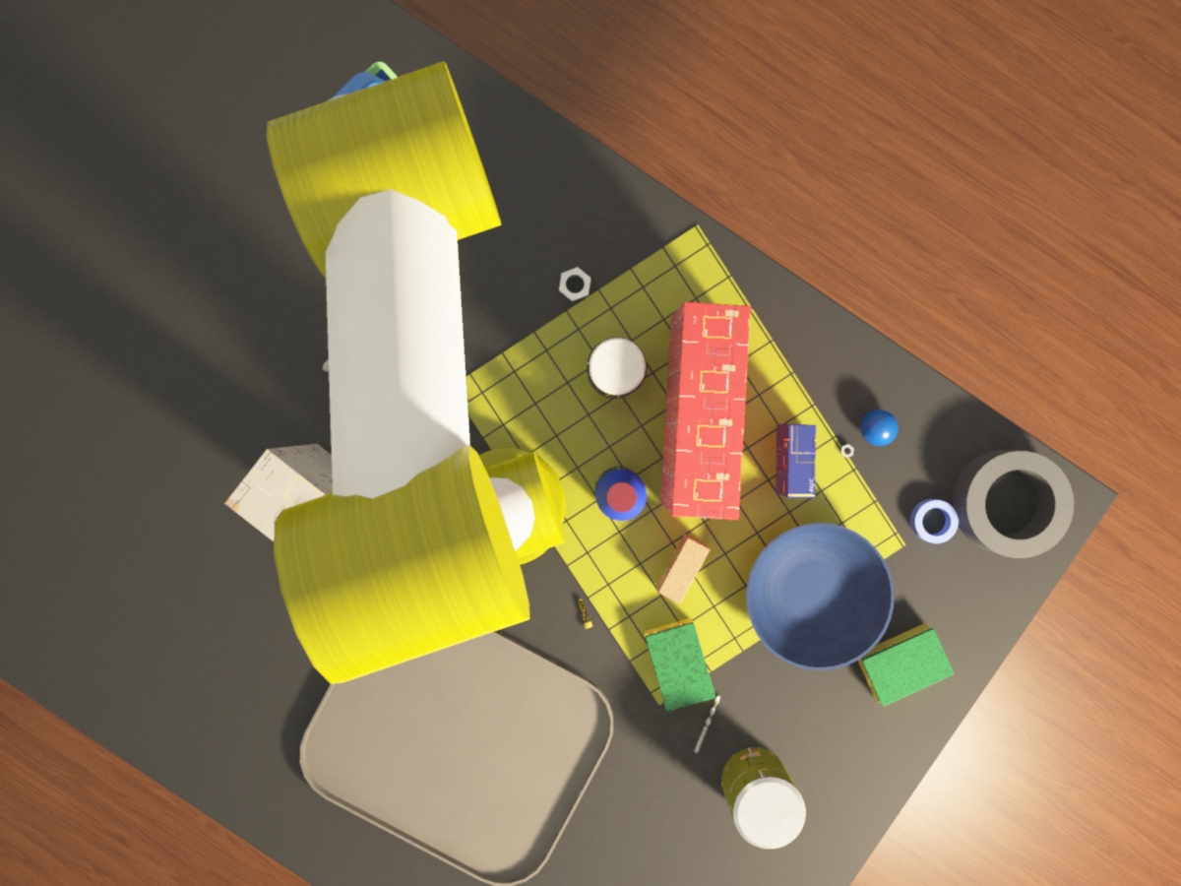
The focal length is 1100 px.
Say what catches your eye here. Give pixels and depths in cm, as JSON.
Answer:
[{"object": "bowl", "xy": [820, 597], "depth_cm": 122.1}, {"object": "tray", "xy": [464, 752], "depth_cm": 122.9}]

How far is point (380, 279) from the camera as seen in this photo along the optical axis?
0.585 m

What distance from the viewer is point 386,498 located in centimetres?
55.3

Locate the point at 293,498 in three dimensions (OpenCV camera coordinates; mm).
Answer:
(-279, 52, 1033)

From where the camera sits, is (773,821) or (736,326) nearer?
(736,326)

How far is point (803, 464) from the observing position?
1.147m

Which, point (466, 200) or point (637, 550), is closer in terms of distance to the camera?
point (466, 200)

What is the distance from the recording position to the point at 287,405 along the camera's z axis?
1.223m

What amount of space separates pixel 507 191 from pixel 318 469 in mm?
371

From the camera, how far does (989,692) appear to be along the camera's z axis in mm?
2055

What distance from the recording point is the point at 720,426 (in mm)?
1050

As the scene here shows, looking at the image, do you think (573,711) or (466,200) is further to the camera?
(573,711)

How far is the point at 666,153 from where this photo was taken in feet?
6.661

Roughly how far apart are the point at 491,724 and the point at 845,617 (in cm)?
41.2

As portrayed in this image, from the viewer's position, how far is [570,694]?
4.028 ft

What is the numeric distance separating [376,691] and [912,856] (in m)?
1.289

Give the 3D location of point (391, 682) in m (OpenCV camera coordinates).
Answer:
(-0.223, 0.268, 1.227)

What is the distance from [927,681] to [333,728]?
2.163 ft
